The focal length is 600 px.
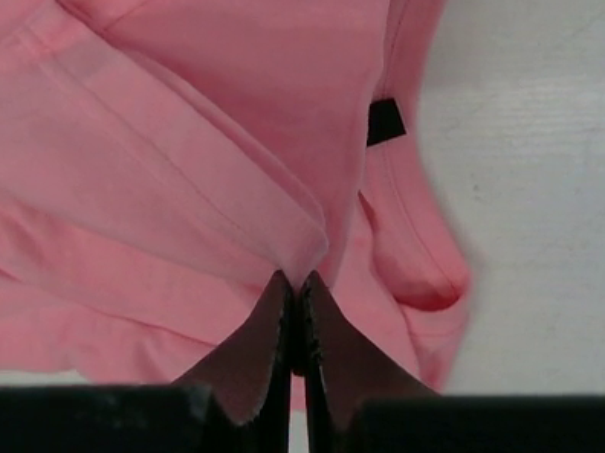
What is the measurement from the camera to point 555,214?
0.795 feet

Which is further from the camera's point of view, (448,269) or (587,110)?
(448,269)

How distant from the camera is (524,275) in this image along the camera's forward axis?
258mm

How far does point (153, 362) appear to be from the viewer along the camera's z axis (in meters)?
0.302

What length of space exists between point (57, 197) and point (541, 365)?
0.730 ft

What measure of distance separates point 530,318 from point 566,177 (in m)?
0.068

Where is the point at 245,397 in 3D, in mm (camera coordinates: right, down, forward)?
(-7, 22, 78)

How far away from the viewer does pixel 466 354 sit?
282 millimetres

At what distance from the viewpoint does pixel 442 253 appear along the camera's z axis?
0.255 metres

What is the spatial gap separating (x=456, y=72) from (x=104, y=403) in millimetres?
212

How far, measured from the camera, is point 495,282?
26.1cm

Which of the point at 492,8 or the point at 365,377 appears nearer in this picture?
the point at 365,377

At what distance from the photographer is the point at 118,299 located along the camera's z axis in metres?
0.291

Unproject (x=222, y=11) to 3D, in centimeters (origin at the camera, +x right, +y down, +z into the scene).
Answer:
(-2.9, -7.7, 21.3)

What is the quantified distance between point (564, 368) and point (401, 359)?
0.076 m

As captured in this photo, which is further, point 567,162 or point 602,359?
point 602,359

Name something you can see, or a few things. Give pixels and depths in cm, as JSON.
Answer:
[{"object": "small black label", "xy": [384, 121], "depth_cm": 22.6}]

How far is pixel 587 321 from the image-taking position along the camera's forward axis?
0.864 ft
